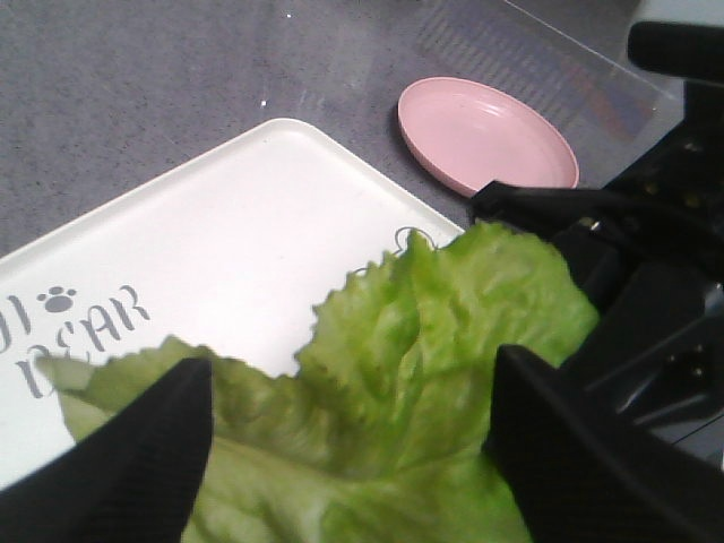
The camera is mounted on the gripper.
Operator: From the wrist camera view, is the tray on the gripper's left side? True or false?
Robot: true
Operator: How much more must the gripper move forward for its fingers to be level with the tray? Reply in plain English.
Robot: For the fingertips to be even with the tray, the arm must advance 272 millimetres.
